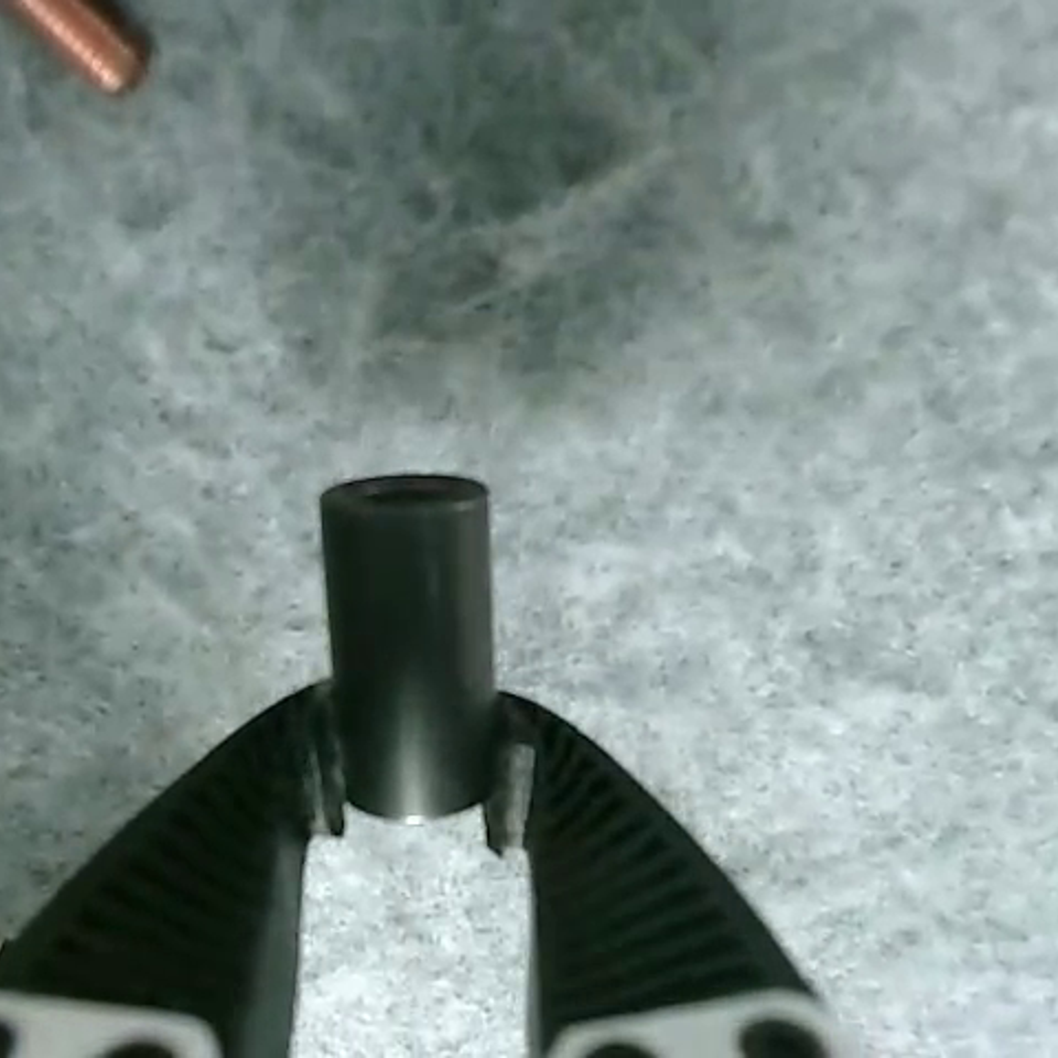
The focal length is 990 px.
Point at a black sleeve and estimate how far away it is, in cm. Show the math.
Pixel: (408, 635)
Endpoints: (402, 474), (421, 818)
Size in pixels = √((421 - 402)² + (818 - 474)²) = 345 px
Actual size ≈ 4.0 cm
Distance from the camera = focal length · actual size / size in pixels = 990 · 4.0 / 345 = 11.5 cm
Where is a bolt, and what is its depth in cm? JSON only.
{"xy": [82, 38], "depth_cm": 13.1}
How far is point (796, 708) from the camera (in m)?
0.176
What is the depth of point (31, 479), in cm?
15.5
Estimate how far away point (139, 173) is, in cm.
14.2
